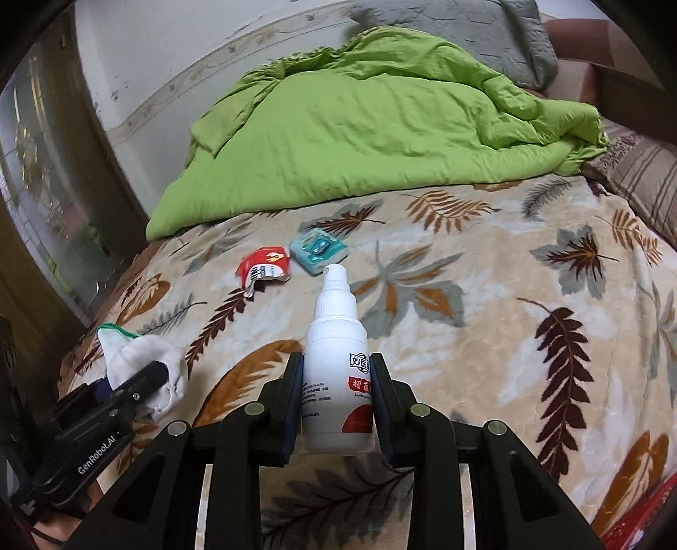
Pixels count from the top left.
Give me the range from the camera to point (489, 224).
The depth is 11 inches.

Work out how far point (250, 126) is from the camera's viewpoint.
21 inches, roughly.

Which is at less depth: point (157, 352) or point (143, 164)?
Closer: point (157, 352)

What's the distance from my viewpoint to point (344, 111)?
The camera is 19 inches from point (344, 111).

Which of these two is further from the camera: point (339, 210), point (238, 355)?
Point (339, 210) sits farther back.

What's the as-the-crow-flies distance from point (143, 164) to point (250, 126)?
I'd say 31 inches.

